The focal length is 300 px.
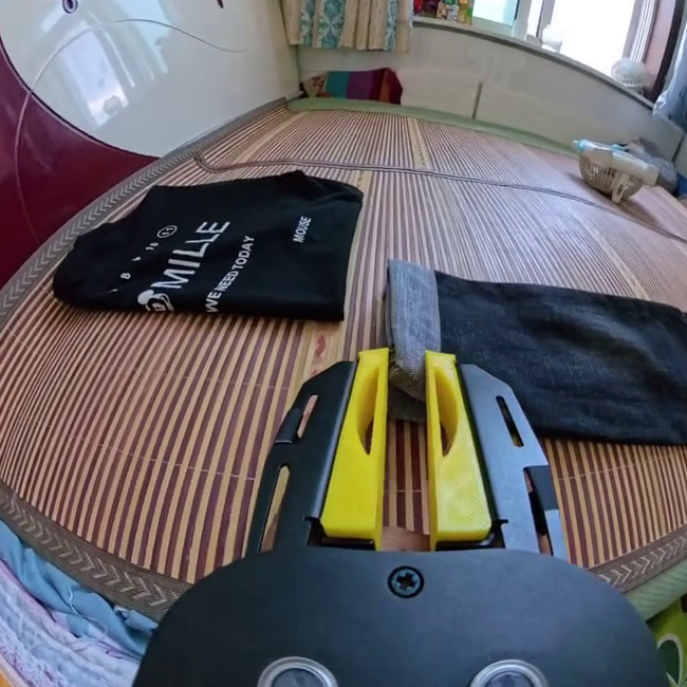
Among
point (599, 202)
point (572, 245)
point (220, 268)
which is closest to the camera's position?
point (220, 268)

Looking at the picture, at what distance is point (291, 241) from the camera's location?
508 millimetres

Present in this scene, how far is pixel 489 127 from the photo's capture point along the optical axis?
4.963 ft

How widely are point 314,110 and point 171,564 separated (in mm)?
2021

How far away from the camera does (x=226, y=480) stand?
0.27m

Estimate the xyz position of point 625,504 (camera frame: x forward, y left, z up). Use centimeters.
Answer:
(21.5, -32.7, -19.7)

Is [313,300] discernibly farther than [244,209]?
No

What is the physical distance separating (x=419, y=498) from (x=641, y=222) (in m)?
1.40

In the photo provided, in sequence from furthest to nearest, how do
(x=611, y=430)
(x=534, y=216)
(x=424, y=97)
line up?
(x=424, y=97), (x=534, y=216), (x=611, y=430)

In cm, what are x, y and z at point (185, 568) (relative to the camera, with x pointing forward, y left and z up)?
(21.1, 15.7, -20.2)

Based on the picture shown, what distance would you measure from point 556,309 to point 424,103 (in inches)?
85.55

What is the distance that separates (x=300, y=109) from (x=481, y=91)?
1.31 metres

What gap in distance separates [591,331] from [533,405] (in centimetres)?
19.0

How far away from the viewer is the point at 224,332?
40.2 centimetres

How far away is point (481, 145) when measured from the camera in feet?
3.70

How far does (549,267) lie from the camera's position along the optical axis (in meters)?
0.48

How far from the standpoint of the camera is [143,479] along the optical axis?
26.5 centimetres

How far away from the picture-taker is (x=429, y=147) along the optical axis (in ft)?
3.34

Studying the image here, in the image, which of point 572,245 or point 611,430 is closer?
point 611,430

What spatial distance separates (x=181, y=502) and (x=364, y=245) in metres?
0.49

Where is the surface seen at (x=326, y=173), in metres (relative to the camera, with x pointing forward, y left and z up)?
(0.790, 0.065, 0.488)

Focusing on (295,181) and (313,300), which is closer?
(313,300)

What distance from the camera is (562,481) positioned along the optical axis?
249 mm
